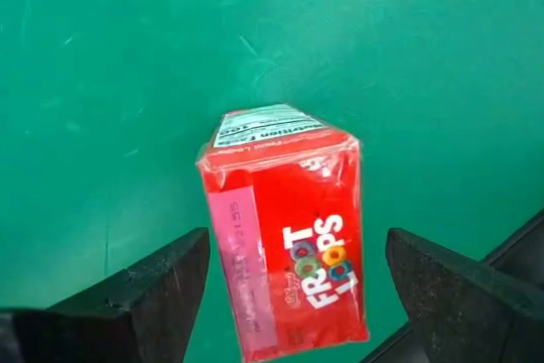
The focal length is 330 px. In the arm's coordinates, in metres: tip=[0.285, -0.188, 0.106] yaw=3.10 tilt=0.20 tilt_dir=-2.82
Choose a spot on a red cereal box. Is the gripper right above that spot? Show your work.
Red cereal box: at (279, 161)
Spot straight below the gripper: (300, 241)
Offset right in the image ≈ -0.011 m
Offset up in the image ≈ 0.032 m
Image right, in the arm's axes = (cos(yaw), sin(yaw)) = (cos(3.10), sin(3.10)) = (-0.999, 0.042)
Image up, in the arm's axes = (-sin(yaw), cos(yaw)) = (-0.042, -0.999)
Move = offset right × image right + offset up × image up = -0.011 × (-0.999, 0.042) + 0.032 × (-0.042, -0.999) = (0.010, -0.032) m
New position = tip + move = (0.285, -0.188) + (0.010, -0.032) = (0.295, -0.220) m
Distance to move = √(0.010² + (-0.032)²) = 0.034 m
Lined up (within 0.02 m)? 0.034 ≥ 0.02, so no
